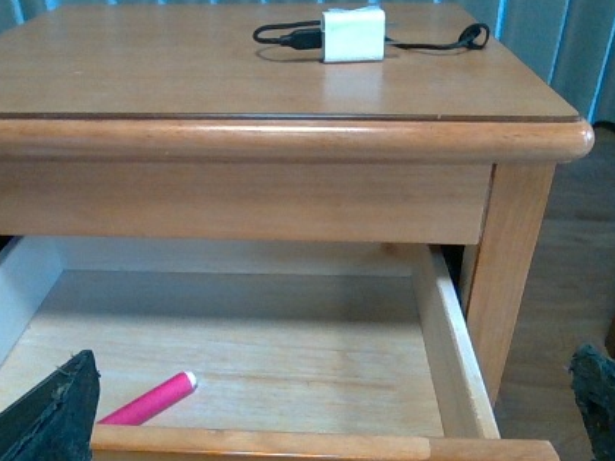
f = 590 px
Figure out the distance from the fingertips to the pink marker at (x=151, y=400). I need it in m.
0.338 metres
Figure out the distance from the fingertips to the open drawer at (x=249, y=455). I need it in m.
0.164 metres
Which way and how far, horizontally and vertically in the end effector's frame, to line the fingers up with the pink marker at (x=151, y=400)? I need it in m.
0.099 metres left, 0.236 metres down
